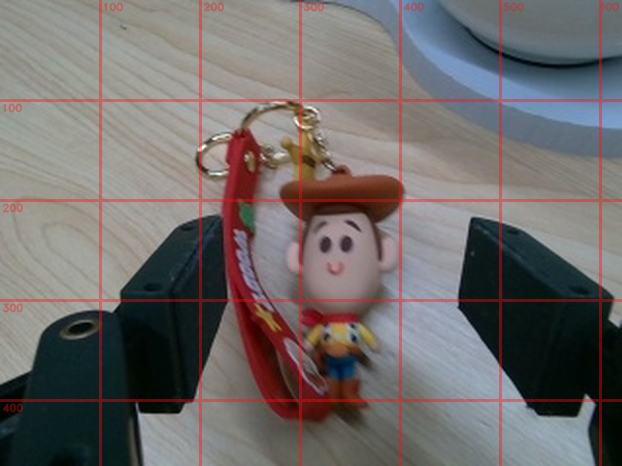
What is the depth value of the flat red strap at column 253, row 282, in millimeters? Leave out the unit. 130
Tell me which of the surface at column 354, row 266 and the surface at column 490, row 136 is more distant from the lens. surface at column 490, row 136
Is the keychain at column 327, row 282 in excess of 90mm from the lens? Yep
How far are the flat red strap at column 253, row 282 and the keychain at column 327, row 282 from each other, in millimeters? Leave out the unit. 23
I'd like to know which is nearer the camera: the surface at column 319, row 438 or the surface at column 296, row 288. surface at column 319, row 438
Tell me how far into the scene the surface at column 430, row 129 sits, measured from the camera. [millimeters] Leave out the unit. 182
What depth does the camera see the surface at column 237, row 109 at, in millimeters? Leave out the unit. 196
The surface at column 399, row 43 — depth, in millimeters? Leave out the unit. 207
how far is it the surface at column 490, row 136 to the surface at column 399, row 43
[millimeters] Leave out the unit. 69
